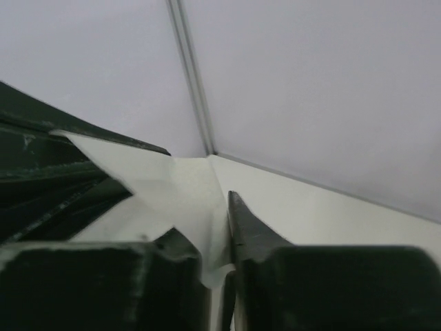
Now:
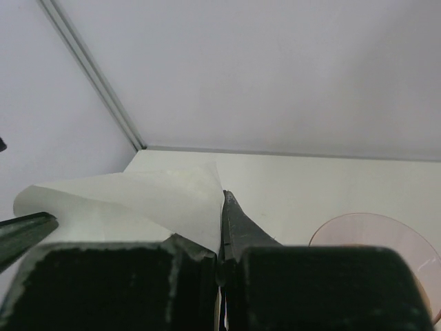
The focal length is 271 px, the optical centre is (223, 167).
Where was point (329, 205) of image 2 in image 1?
hidden
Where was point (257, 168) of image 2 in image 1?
[327, 205]
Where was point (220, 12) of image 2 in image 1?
[338, 40]
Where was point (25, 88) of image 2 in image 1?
[134, 73]
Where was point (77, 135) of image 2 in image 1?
[162, 125]
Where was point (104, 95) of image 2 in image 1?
[195, 95]
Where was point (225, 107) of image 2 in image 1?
[311, 134]
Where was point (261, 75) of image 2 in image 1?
[362, 111]
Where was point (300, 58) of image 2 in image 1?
[413, 103]
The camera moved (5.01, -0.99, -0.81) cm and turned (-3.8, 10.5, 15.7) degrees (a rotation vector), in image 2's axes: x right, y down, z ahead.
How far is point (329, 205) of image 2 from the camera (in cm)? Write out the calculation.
In image 1: hidden, so can't triangulate
Depth ≈ 53.8 cm
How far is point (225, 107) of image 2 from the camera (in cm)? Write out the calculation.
In image 1: (311, 134)
Lens distortion: small
Corrected for the turn = (311, 134) rotated by (3.8, -10.5, -15.7) degrees = (246, 102)
Parallax in x = 246 - 225 = 21 px
Pixels from centre = 246 - 223 = 23 px
Depth = (focal length · move right - pixels from centre · move ahead) / parallax = (271 · 5.01 - 23 · (-0.81)) / 21 = (1357.71 - (-18.63)) / 21 = 1376.34 / 21 = 65.5 cm
